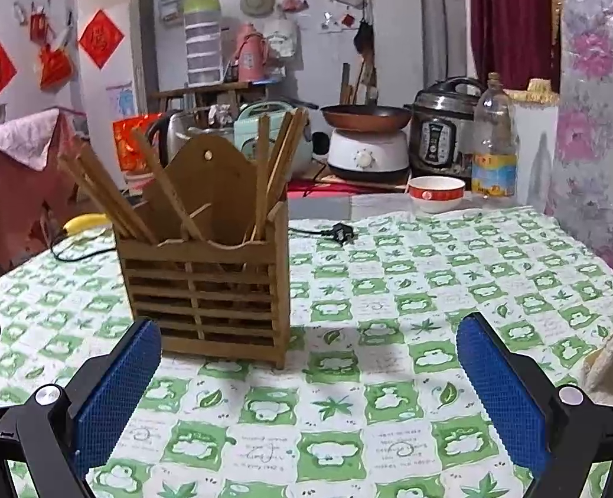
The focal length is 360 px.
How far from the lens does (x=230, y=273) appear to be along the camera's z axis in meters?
0.28

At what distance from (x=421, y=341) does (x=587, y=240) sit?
48.1 centimetres

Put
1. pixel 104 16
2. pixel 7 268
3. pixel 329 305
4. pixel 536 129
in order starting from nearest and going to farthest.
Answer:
pixel 329 305
pixel 536 129
pixel 7 268
pixel 104 16

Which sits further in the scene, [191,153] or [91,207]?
[91,207]

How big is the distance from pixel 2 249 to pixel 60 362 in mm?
1552

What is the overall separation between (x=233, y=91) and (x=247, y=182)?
198.7 centimetres

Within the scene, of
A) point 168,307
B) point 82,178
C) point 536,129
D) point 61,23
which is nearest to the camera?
point 82,178

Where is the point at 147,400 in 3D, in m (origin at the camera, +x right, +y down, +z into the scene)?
(-0.130, 0.128, 0.263)

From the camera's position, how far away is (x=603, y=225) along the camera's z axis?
485 mm

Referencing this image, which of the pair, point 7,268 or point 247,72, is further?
point 247,72

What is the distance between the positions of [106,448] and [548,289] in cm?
46.8

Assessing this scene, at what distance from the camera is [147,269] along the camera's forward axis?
29.2 cm

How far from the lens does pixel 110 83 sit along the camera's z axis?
210.5 centimetres

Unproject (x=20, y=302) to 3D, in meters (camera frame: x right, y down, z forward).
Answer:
(-0.400, 0.086, 0.391)

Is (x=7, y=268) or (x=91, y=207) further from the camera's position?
(x=91, y=207)

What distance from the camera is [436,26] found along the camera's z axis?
188.4 centimetres

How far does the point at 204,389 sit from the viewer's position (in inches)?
11.09

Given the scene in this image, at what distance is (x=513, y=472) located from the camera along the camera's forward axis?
0.18m

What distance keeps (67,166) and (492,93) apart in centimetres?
78.3

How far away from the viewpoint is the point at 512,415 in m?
0.07

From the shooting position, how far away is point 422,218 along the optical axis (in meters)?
0.65

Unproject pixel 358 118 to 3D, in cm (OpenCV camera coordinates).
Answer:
(12.9, -31.8, 84.4)

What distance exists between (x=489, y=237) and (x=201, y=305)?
47.0 centimetres
